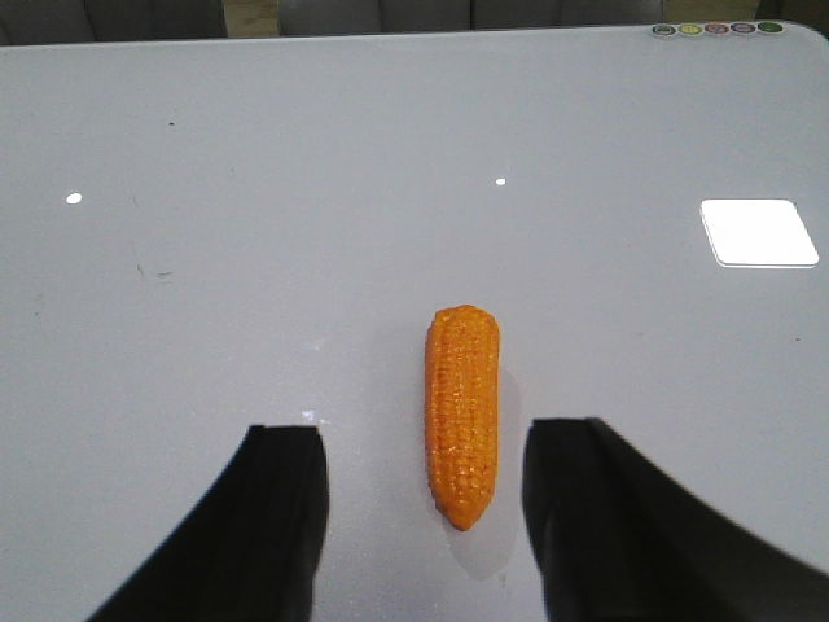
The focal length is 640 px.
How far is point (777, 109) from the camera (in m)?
0.594
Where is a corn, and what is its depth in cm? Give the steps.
Pixel: (461, 342)
Endpoints: (460, 529), (462, 306)
Span in pixels = √((462 − 460)² + (529 − 306)²) = 223 px
Actual span ≈ 13.0 cm
Distance from the camera = focal length × actual span ÷ span in pixels = 640 × 13.0 ÷ 223 = 37.3 cm
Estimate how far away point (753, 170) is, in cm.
53.6
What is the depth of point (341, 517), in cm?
35.1
